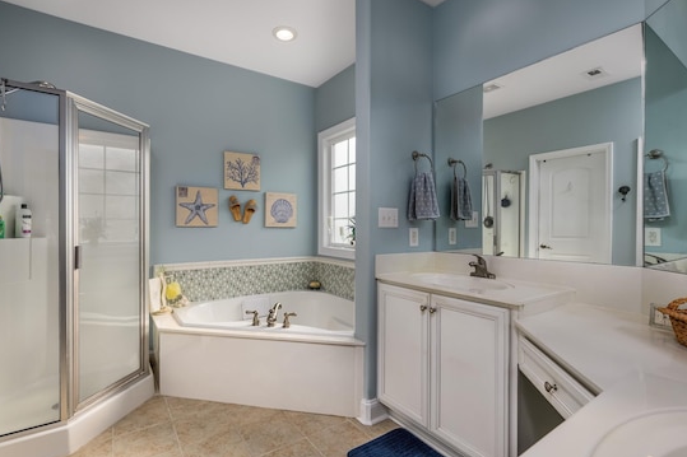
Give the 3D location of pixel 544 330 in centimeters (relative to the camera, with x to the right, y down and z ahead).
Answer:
(73, 37, 124)

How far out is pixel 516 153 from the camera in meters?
1.92

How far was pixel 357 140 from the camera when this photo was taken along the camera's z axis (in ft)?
6.80

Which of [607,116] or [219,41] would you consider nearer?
[607,116]

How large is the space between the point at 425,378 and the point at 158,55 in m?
3.09

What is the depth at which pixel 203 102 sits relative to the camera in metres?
2.86

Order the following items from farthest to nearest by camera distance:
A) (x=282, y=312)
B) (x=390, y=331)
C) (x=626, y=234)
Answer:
(x=282, y=312) → (x=390, y=331) → (x=626, y=234)

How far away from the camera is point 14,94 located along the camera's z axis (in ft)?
5.51

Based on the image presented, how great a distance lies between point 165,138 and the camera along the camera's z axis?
2.69 m

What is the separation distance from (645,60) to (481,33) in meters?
0.87

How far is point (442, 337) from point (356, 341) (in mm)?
588

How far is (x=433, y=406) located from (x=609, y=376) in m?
1.02

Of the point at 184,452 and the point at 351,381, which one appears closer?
the point at 184,452

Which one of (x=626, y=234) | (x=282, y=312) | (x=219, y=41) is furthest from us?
(x=282, y=312)

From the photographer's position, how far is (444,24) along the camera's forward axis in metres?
2.25

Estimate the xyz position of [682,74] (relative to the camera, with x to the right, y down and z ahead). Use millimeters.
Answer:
(1264, -578, 1286)

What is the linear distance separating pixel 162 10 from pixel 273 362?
8.21 ft

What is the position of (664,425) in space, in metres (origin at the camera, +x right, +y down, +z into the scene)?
(0.57, 0.35, 0.61)

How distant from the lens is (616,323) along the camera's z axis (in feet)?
4.32

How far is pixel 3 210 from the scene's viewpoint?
5.65 feet

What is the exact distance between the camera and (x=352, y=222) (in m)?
3.12

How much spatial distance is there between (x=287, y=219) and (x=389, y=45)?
1.82 m
